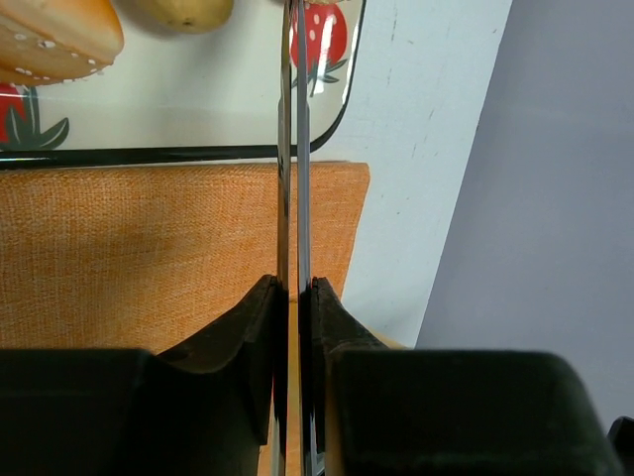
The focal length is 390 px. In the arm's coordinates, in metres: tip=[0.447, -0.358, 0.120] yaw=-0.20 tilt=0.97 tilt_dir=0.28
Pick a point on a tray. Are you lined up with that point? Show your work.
Tray: pixel (179, 98)
Spot straight below the gripper: (169, 227)
Offset right in the image: about 0.021 m
Offset up in the image: about 0.058 m
Image right, in the arm's axes = (cos(yaw), sin(yaw)) = (cos(-0.20), sin(-0.20)) = (0.980, -0.199)
Image up, in the arm's axes = (-sin(yaw), cos(yaw)) = (0.199, 0.980)
Move = offset right * image right + offset up * image up = 0.021 * (0.980, -0.199) + 0.058 * (0.199, 0.980) = (0.032, 0.053) m
Goal = tip + move = (0.447, -0.358) + (0.032, 0.053) = (0.479, -0.305) m
Length of the move = sqrt(0.032^2 + 0.053^2) = 0.062 m
Lined up (within 0.02 m)? 0.062 >= 0.02, so no
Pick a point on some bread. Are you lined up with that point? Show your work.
Bread: pixel (53, 40)
Spot straight below the gripper: (169, 227)
Offset right in the image: about -0.044 m
Offset up in the image: about 0.084 m
Image right, in the arm's axes = (cos(yaw), sin(yaw)) = (cos(-0.20), sin(-0.20)) = (0.980, -0.199)
Image up, in the arm's axes = (-sin(yaw), cos(yaw)) = (0.199, 0.980)
Move = offset right * image right + offset up * image up = -0.044 * (0.980, -0.199) + 0.084 * (0.199, 0.980) = (-0.026, 0.091) m
Goal = tip + move = (0.447, -0.358) + (-0.026, 0.091) = (0.421, -0.267) m
Length of the move = sqrt((-0.026)^2 + 0.091^2) = 0.095 m
Lined up (within 0.02 m)? 0.095 >= 0.02, so no
